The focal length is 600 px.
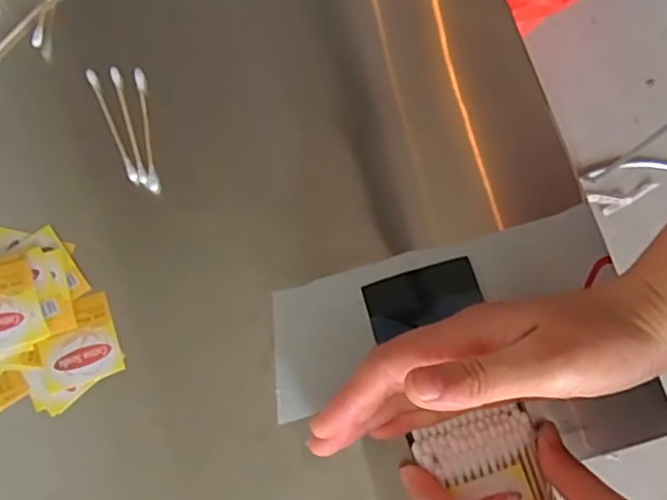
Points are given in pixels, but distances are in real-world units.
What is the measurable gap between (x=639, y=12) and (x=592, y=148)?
0.701 feet

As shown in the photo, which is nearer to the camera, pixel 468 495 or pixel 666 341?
pixel 666 341

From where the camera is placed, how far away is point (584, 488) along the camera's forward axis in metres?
0.27

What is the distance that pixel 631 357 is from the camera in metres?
0.24

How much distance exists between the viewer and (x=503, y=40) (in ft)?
1.18

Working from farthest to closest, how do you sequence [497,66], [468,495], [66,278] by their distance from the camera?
[497,66], [66,278], [468,495]

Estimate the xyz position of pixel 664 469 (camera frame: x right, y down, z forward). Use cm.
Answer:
(44.4, 29.5, 80.6)

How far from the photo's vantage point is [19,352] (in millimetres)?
306

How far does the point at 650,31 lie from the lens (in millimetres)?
874

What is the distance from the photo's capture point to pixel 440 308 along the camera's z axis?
1.033 ft

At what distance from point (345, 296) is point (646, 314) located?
14.1cm

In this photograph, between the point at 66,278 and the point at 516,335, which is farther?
the point at 66,278

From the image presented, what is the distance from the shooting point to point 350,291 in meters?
0.32

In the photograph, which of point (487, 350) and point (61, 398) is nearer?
point (487, 350)

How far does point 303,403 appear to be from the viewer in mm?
304

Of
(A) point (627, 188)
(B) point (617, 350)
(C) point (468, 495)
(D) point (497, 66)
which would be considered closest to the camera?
(B) point (617, 350)

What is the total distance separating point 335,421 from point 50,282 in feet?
0.55

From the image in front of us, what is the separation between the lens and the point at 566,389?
233 millimetres

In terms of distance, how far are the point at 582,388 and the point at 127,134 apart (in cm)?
26.4

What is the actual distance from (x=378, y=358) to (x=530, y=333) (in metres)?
0.07

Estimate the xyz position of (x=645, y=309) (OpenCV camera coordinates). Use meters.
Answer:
(0.128, 0.025, 0.245)

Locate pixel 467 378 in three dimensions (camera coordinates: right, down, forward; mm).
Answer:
(52, 50, 234)

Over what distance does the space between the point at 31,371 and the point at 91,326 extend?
0.04 m
